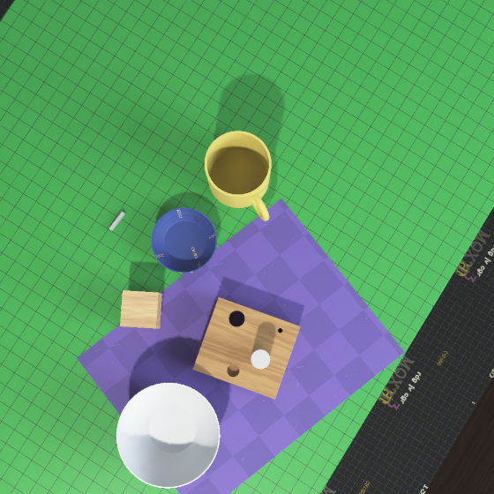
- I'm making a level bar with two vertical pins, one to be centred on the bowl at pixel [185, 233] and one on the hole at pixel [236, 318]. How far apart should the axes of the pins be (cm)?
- 14 cm.
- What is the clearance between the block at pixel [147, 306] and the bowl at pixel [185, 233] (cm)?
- 4 cm.
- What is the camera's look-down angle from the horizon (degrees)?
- 84°.
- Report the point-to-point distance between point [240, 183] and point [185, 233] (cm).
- 11 cm.
